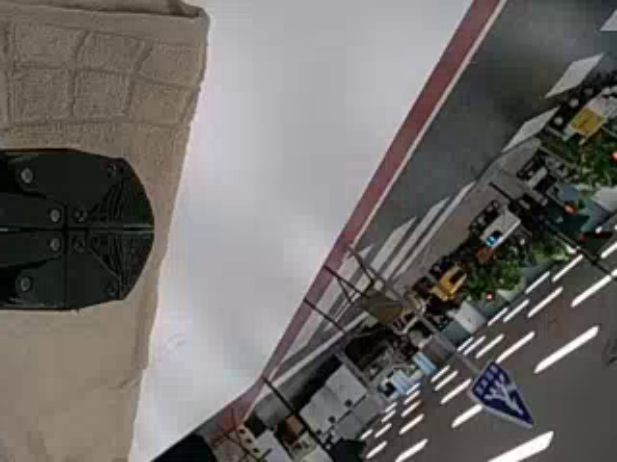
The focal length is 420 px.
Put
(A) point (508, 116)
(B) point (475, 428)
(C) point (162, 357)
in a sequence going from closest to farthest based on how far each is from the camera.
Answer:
1. (C) point (162, 357)
2. (A) point (508, 116)
3. (B) point (475, 428)

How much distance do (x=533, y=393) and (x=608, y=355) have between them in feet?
3.994

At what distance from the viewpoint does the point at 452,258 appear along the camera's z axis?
389.62 inches

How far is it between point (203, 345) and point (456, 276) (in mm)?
9668

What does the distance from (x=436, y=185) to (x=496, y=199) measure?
4.725 meters

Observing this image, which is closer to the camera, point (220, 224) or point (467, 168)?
point (220, 224)

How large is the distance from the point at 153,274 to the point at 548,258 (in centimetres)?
1235.3

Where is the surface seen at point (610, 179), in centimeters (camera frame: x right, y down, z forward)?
(565.2, -96.0, 797.0)

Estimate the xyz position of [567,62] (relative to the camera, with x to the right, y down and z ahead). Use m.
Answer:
(3.224, -2.104, 5.265)

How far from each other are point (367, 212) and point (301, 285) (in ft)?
9.729

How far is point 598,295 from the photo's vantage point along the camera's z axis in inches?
289.71

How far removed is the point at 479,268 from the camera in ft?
34.391

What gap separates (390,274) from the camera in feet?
22.284

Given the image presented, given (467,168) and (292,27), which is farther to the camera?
(467,168)

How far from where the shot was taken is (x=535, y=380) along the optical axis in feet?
20.857

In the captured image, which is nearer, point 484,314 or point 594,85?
point 594,85

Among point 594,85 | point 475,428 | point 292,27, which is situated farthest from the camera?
point 594,85

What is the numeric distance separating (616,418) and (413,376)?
5276mm

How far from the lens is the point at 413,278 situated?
8.940m

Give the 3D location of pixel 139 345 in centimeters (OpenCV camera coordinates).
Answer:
(-17.0, 11.6, 41.4)

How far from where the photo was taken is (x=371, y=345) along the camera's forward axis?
9.031 meters

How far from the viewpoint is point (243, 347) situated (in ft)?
2.507

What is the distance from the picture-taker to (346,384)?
791.6 centimetres
